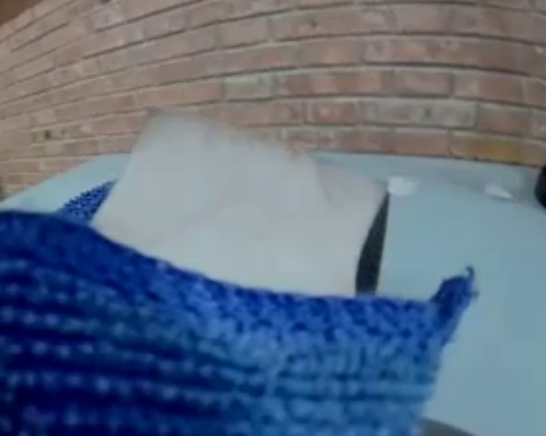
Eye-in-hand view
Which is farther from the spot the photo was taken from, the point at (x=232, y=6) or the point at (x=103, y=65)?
the point at (x=103, y=65)
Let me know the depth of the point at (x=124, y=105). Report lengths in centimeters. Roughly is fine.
Somewhere near 71 cm.
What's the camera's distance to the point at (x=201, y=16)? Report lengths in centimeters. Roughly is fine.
Close to 59 cm.
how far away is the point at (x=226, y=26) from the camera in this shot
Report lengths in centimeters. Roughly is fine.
Its depth is about 59 cm.
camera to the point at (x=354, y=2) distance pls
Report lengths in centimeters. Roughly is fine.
About 53 cm.
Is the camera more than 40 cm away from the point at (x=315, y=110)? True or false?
true
